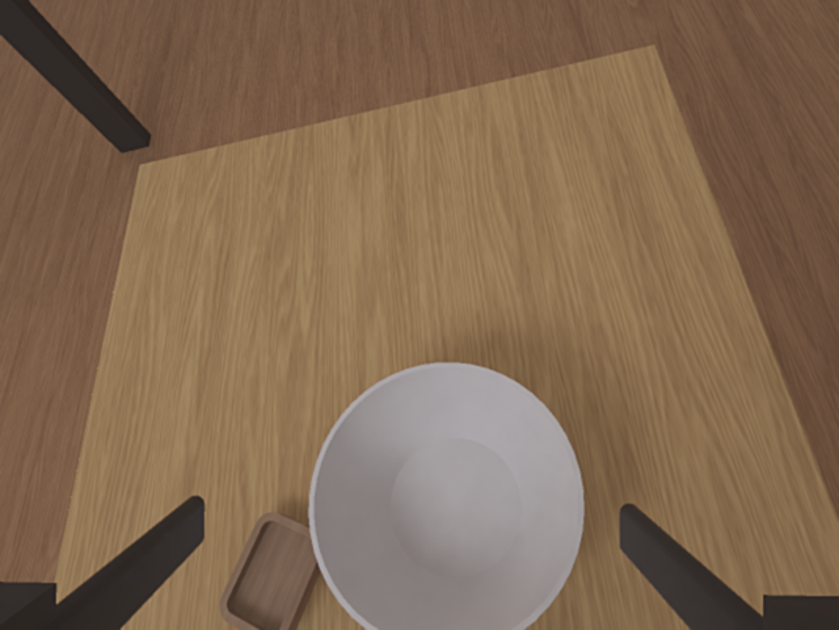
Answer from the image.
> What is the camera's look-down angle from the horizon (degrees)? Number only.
61
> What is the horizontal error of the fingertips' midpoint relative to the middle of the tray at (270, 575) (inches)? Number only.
6.0
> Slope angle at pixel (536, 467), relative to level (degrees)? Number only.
51
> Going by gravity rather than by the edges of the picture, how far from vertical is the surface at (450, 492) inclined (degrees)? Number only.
90
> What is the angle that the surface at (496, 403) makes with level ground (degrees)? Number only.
57
